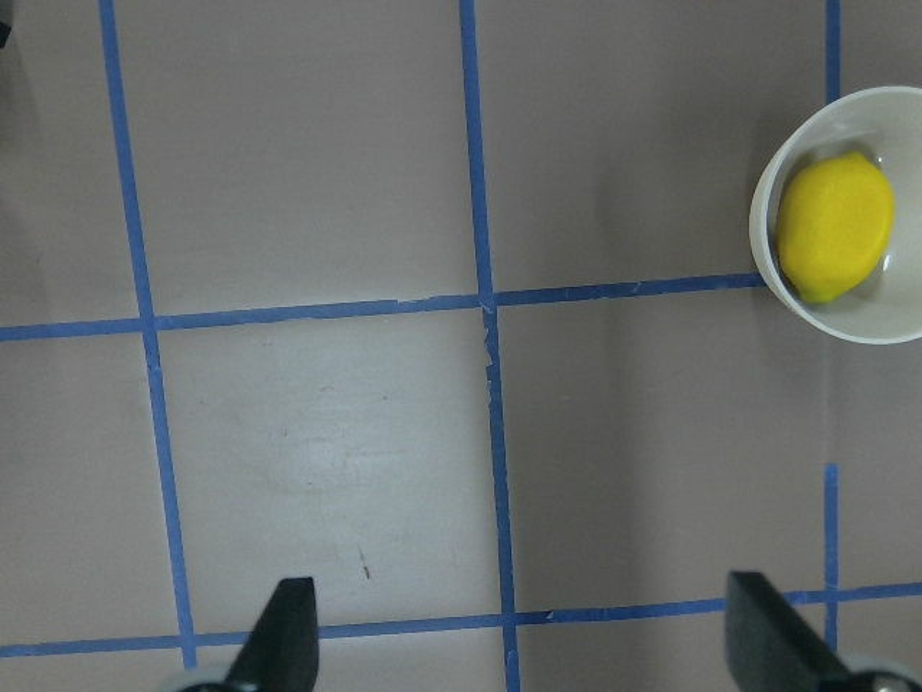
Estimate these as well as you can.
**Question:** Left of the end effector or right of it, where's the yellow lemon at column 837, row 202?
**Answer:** right

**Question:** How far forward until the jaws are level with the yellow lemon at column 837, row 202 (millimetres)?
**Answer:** ~261 millimetres

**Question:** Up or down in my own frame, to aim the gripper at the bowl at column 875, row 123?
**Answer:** up

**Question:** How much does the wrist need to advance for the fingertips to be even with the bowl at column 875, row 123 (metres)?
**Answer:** ~0.282 metres

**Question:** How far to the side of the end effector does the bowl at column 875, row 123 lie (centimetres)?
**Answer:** right 24.4 centimetres

